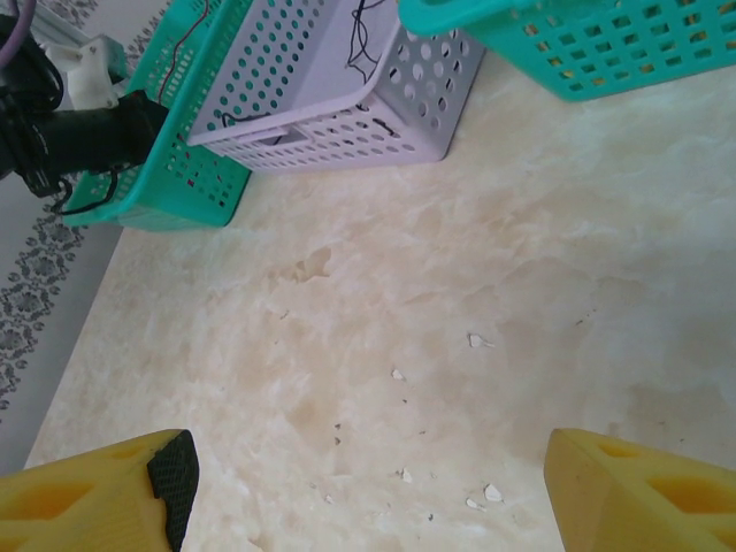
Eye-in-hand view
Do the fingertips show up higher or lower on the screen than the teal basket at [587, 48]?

lower

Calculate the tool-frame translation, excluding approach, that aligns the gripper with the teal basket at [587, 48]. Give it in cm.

right: 9.6cm and up: 7.9cm

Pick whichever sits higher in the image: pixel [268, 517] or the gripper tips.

the gripper tips

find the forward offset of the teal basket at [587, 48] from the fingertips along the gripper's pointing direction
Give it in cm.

15.2cm

